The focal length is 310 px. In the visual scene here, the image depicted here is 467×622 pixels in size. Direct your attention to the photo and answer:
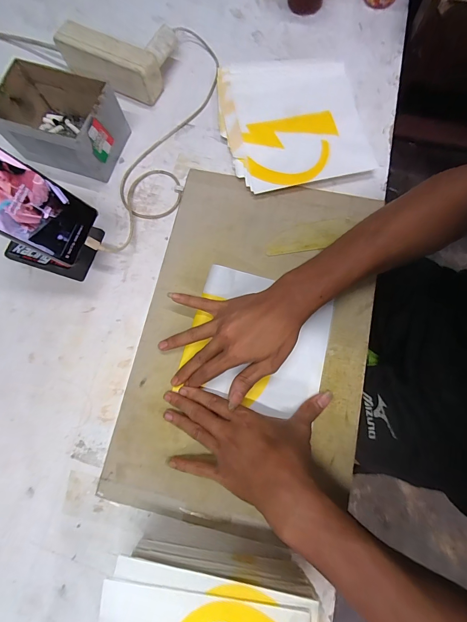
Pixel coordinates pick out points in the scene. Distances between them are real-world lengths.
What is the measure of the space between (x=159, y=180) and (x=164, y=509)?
42.8 centimetres

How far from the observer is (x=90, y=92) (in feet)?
1.389

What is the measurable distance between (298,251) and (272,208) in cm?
7.2

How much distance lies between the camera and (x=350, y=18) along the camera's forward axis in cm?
49.7

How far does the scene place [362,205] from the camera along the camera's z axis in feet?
1.376

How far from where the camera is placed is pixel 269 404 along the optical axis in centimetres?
36.9

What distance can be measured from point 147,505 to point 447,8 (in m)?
0.745

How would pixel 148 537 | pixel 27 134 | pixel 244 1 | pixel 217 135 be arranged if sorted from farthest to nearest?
pixel 244 1
pixel 217 135
pixel 27 134
pixel 148 537

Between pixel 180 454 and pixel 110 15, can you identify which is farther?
pixel 110 15

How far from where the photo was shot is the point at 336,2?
20.19 inches

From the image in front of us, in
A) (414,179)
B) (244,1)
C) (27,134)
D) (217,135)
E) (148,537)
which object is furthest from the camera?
(414,179)

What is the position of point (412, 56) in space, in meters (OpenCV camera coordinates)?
(0.300, -0.426, 0.495)

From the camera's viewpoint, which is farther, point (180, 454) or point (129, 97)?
point (129, 97)

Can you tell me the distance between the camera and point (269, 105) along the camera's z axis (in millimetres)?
452

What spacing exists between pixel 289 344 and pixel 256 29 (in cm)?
54.6

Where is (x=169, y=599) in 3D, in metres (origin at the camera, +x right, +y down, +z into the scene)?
(-0.054, 0.242, 0.263)

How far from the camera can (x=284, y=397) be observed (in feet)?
1.213

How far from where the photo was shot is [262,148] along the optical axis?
43.1 centimetres

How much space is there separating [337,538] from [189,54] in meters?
0.683

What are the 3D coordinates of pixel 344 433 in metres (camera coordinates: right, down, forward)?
(0.131, 0.143, 0.357)

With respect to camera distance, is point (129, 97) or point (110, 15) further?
point (110, 15)

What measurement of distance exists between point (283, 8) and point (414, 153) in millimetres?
866

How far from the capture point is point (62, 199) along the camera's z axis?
13.25 inches
